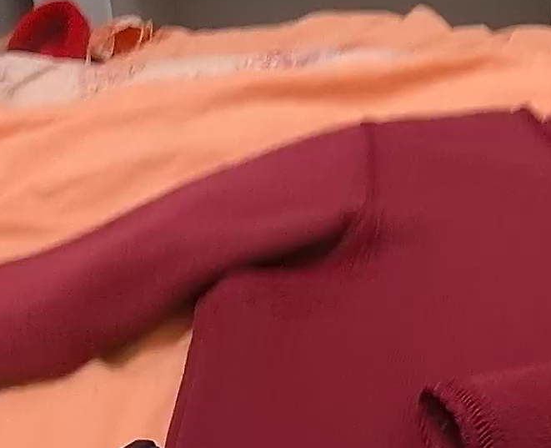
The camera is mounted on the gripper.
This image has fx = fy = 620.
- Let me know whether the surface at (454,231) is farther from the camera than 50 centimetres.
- no
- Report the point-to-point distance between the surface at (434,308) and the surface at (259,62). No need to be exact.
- 61 centimetres
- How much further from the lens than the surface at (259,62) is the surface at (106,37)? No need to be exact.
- 43 centimetres
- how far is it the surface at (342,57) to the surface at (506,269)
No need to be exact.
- 52 centimetres
